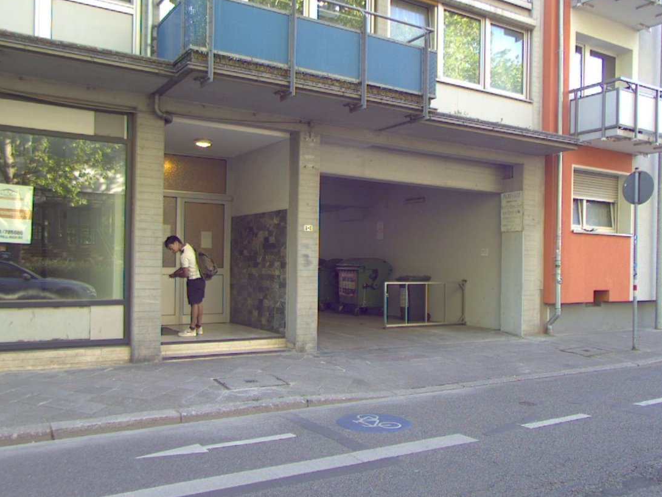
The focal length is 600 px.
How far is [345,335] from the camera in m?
10.6

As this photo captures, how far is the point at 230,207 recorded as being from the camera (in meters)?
11.4

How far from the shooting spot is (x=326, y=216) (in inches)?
730

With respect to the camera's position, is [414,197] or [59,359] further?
[414,197]

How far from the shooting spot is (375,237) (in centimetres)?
1654

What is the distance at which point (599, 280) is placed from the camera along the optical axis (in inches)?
531

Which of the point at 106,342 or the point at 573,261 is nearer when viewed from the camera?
the point at 106,342

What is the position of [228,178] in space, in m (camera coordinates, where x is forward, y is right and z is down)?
(11.46, -1.99, -1.30)

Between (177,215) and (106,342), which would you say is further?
(177,215)

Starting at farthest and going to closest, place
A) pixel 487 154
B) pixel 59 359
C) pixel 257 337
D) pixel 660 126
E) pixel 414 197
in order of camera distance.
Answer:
pixel 414 197 > pixel 660 126 > pixel 487 154 > pixel 257 337 > pixel 59 359

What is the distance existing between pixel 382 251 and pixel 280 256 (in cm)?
677

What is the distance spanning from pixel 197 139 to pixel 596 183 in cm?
920

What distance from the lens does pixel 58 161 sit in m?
10.2

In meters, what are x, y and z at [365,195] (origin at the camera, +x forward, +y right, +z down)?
(16.63, 0.94, -1.40)

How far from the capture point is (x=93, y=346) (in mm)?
7755

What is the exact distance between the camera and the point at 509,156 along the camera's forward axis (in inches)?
482

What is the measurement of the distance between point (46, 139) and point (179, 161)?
312 cm

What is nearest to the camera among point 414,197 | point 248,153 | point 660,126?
point 248,153

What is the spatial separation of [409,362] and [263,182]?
12.4ft

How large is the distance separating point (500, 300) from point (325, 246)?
22.9ft

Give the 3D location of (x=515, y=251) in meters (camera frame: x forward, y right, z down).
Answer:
(12.42, 3.73, 0.05)

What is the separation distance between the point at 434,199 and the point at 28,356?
992 cm

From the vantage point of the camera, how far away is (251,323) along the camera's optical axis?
34.5ft
